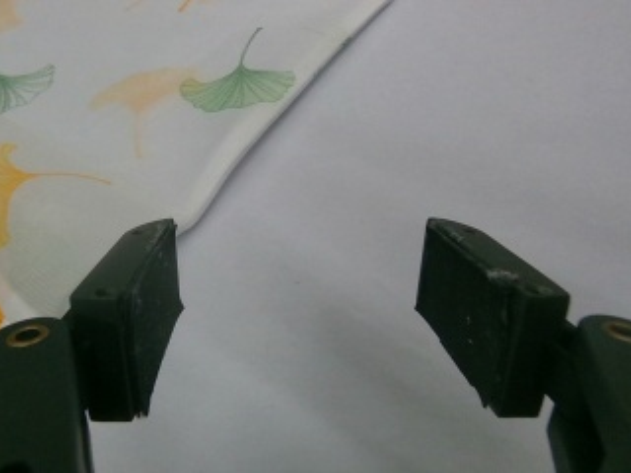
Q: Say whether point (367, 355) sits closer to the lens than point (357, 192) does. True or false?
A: True
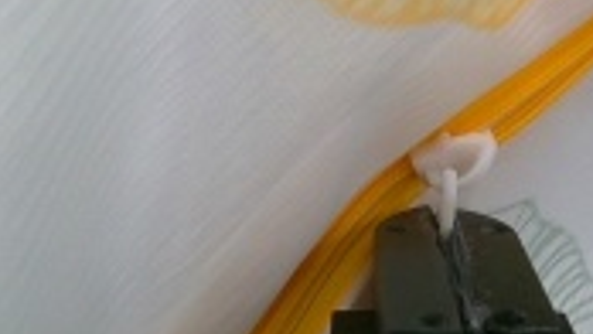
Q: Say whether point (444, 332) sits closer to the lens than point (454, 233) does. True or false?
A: True
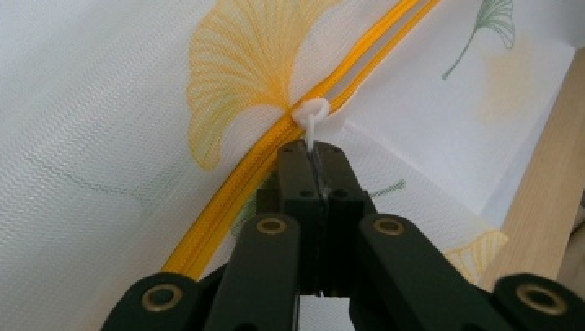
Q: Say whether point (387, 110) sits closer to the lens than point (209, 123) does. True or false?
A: False
